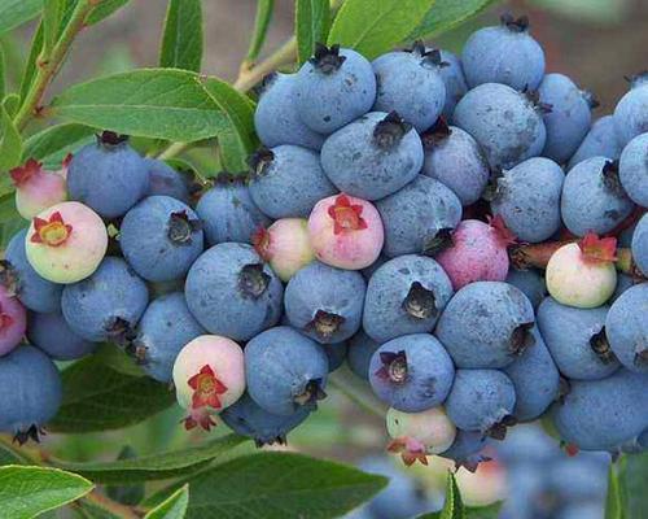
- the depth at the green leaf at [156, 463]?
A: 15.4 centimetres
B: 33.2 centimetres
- B
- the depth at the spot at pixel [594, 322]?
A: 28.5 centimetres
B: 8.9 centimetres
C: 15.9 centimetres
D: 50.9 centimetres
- A
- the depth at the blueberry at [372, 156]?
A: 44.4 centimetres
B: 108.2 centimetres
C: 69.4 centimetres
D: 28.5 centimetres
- D
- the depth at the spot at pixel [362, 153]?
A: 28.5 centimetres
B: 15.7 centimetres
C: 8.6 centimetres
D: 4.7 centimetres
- A
